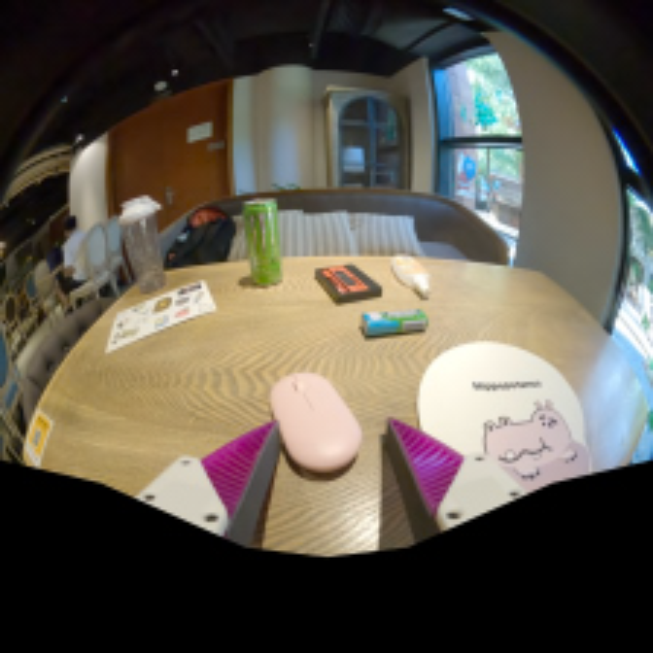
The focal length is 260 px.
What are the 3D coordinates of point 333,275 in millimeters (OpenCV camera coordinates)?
(12, -88, 438)

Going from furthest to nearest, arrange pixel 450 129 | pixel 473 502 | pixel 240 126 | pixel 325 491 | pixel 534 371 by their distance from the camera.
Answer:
1. pixel 240 126
2. pixel 450 129
3. pixel 534 371
4. pixel 325 491
5. pixel 473 502

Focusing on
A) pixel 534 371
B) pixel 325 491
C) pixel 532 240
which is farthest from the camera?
pixel 532 240

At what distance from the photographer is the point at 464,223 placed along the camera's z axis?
117.2 cm

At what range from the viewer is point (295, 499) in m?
0.151

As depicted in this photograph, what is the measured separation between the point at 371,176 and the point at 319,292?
229.7 cm

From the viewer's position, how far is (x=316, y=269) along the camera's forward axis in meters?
0.465

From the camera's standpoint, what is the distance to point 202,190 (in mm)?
2452

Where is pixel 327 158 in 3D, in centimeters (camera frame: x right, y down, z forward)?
(1.0, -171.8, 222.0)

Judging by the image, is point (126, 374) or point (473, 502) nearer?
point (473, 502)

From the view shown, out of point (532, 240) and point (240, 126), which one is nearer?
point (532, 240)

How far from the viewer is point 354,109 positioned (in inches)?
71.59

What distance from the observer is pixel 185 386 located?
245 mm

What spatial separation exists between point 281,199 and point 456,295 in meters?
1.292

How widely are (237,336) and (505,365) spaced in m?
0.343

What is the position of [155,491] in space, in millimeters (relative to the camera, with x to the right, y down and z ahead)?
(-67, 65, 64)

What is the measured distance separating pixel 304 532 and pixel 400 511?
0.068 m

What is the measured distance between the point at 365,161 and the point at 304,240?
5.288 ft

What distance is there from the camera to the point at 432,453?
0.106 metres

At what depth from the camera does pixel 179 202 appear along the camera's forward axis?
2.445 meters

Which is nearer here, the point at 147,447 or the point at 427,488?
the point at 427,488

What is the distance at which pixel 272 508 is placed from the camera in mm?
144

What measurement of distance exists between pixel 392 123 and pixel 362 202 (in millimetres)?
1626
